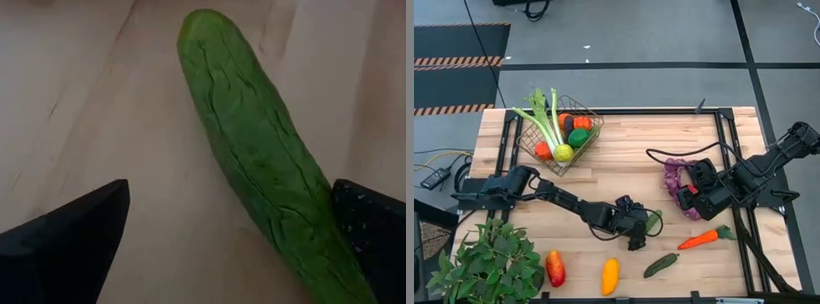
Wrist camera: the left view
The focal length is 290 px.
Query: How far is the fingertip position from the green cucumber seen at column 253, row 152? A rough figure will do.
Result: 2 centimeters
